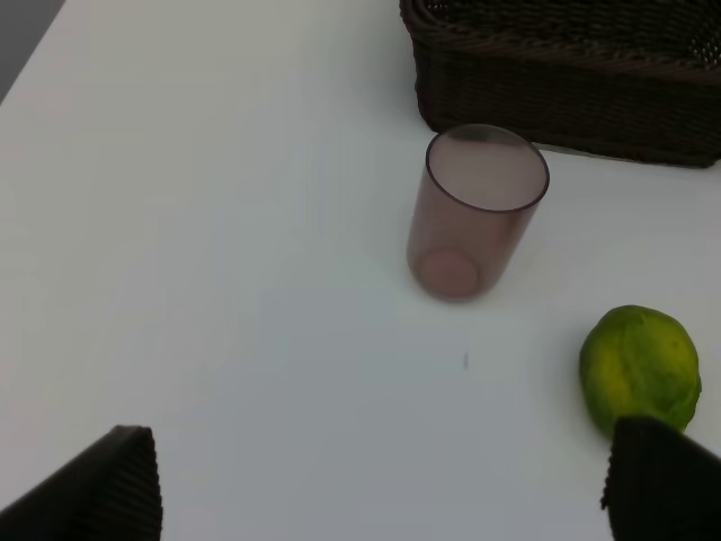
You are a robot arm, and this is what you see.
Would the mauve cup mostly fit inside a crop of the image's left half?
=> no
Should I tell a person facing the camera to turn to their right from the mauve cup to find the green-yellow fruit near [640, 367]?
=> no
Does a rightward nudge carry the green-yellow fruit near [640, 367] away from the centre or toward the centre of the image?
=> away from the centre
